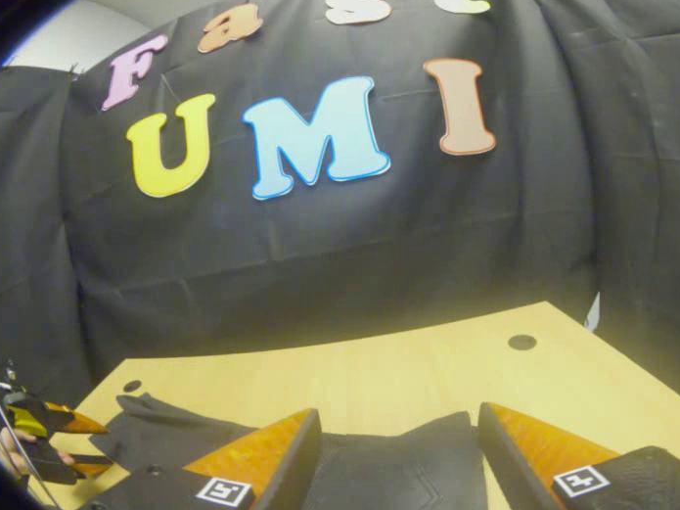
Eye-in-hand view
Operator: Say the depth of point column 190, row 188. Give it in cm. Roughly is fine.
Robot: 77 centimeters
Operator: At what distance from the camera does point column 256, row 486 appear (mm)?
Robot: 72 millimeters
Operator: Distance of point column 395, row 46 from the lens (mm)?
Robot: 644 millimeters
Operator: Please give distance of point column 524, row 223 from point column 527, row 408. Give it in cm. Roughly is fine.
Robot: 56 centimeters
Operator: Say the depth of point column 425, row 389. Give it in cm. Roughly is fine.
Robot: 43 centimeters
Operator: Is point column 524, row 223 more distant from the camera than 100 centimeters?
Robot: nope
